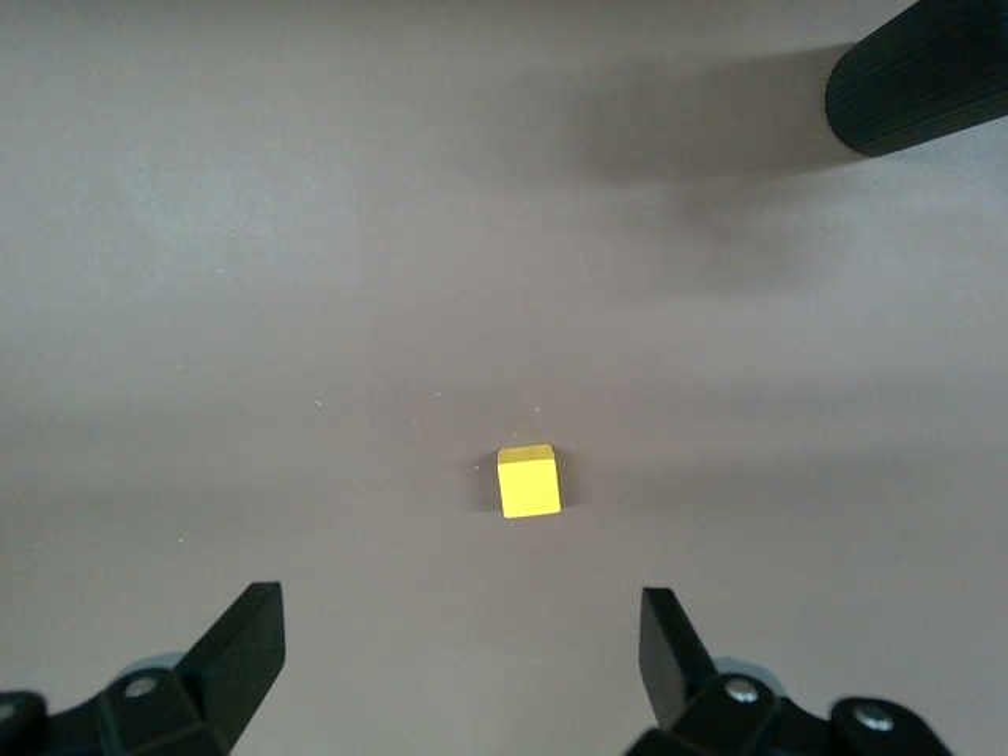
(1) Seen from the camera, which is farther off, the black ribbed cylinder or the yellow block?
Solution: The yellow block
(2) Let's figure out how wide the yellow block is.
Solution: ~4.9 centimeters
